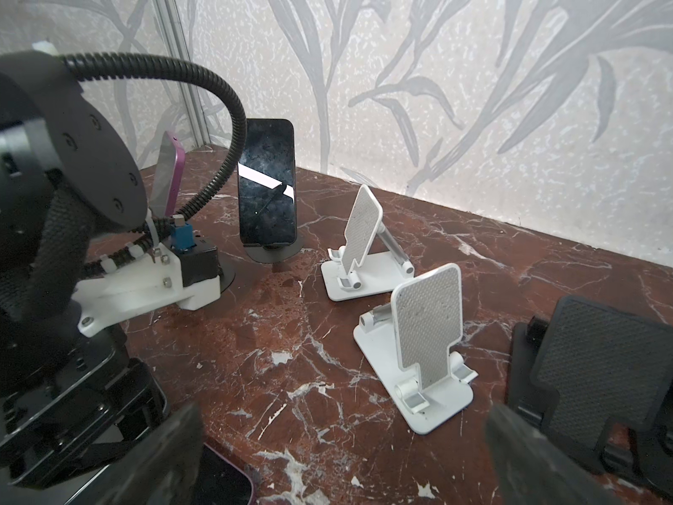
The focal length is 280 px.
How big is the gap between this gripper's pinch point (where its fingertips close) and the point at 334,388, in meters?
0.18

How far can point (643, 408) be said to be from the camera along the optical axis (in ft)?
0.59

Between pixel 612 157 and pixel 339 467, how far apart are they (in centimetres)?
50.0

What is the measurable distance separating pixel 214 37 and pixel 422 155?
0.52 metres

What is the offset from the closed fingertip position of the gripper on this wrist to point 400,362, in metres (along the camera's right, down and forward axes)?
(0.046, 0.027, 0.119)

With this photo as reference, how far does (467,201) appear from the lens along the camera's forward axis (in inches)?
20.29

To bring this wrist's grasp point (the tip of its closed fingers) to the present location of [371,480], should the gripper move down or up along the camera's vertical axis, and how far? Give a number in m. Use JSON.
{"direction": "down", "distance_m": 0.105}

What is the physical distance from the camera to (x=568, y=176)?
42.1cm

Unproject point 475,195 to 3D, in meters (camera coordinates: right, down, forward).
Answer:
(0.250, -0.095, 0.503)

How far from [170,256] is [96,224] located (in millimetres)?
88

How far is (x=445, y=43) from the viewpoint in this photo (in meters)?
0.42

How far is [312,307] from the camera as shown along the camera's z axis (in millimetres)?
330

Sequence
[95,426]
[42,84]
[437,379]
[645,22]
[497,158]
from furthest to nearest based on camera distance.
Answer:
[497,158], [645,22], [437,379], [95,426], [42,84]

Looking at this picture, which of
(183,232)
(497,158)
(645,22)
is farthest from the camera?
(497,158)

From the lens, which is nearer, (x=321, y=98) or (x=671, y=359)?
(x=671, y=359)

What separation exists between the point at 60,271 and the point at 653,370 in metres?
0.33

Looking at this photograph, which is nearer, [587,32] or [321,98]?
[587,32]

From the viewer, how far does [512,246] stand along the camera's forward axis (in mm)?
412

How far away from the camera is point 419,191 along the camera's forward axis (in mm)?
554

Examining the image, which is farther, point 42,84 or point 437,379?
point 437,379

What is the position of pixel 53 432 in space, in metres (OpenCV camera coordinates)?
(-0.150, 0.089, 0.153)

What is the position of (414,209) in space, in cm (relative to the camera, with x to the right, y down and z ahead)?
(13.8, -7.0, 49.5)

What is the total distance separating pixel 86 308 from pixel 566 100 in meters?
0.56

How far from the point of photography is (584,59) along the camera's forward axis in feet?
1.17

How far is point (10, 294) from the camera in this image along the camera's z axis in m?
0.13

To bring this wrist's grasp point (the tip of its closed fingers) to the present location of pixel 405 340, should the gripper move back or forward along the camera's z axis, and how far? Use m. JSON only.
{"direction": "forward", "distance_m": 0.114}

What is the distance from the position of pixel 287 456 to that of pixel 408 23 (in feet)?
1.78
